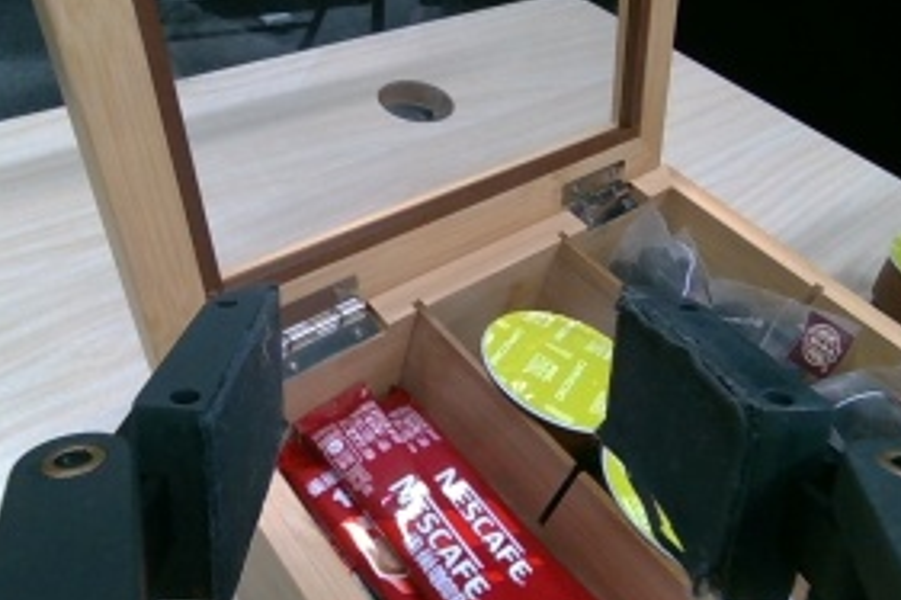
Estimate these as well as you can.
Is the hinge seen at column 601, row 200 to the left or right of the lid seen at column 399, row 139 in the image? right
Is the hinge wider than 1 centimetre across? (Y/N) Y
